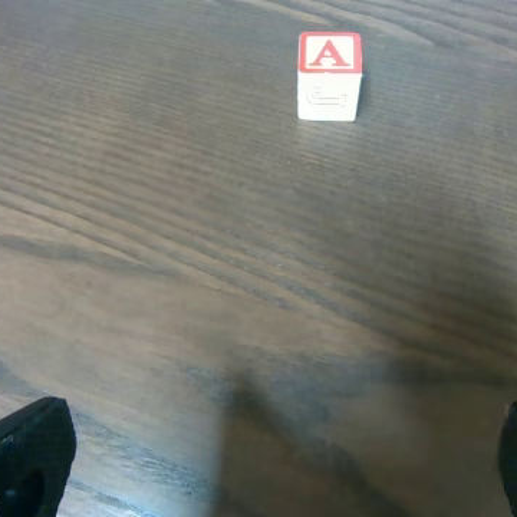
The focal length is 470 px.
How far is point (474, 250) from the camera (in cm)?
20.5
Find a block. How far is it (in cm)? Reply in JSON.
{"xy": [328, 49], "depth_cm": 22.2}
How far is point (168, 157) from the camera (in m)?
0.233
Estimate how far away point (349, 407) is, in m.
0.176
